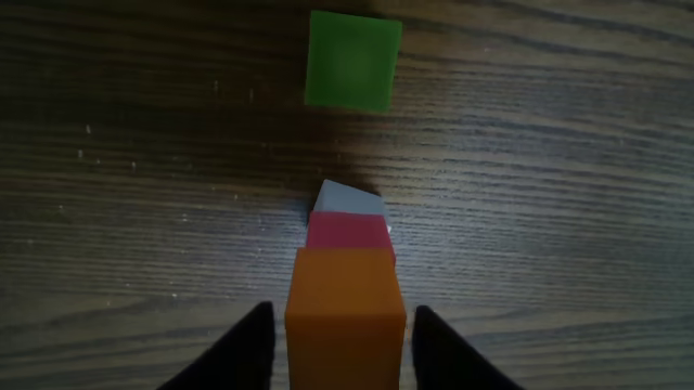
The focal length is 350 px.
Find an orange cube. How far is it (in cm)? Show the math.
Pixel: (345, 315)
Edges: (285, 319), (405, 319)
Apparent size = 405 - 285 = 120 px
Physical size: about 2.6 cm
Depth = focal length * physical size / apparent size = 350 * 2.6 / 120 = 7.6 cm
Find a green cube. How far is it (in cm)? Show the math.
Pixel: (355, 41)
Edges: (308, 57), (395, 66)
Apparent size = sqrt((395 - 308)^2 + (66 - 57)^2) = 87 px
Physical size: about 2.5 cm
Depth = focal length * physical size / apparent size = 350 * 2.5 / 87 = 10.1 cm
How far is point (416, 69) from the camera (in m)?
0.127
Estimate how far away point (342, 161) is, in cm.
14.0
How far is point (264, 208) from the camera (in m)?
0.147
